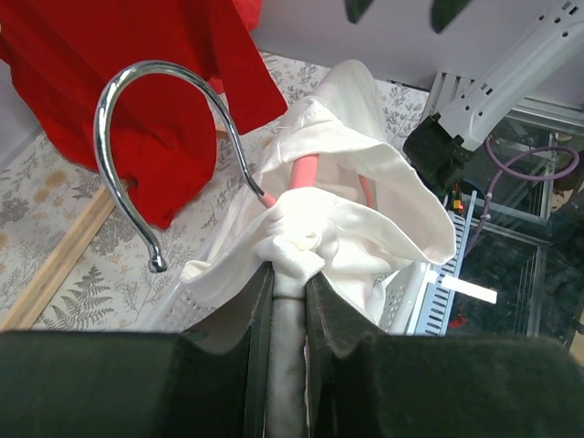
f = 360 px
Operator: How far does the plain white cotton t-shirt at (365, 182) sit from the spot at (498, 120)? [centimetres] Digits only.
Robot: 36.4
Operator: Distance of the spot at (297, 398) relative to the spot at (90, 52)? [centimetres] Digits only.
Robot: 55.1
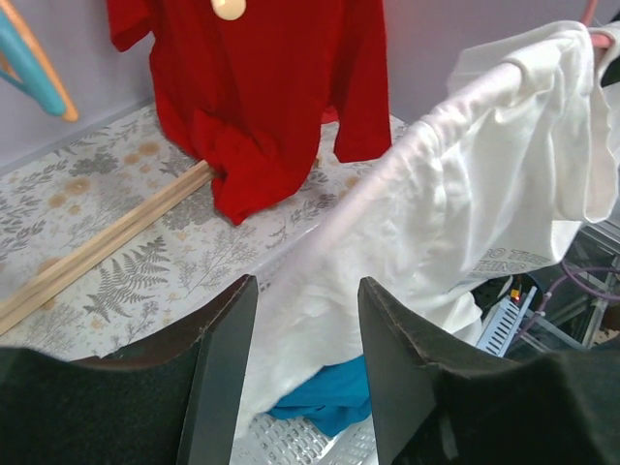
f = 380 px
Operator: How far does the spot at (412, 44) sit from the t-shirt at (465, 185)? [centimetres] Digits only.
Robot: 77.3
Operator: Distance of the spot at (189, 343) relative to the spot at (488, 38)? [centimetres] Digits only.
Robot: 85.6
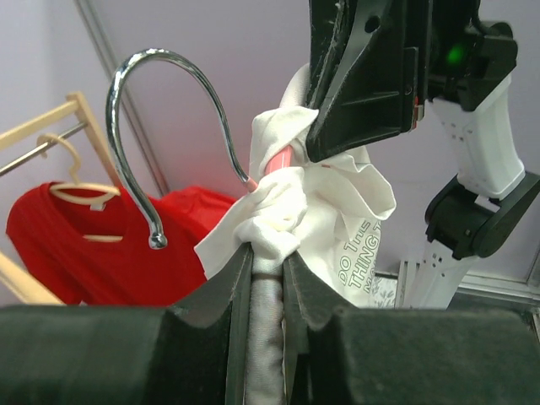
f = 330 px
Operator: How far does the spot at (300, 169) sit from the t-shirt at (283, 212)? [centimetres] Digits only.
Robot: 3.0
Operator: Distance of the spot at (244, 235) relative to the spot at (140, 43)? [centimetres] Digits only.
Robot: 84.0
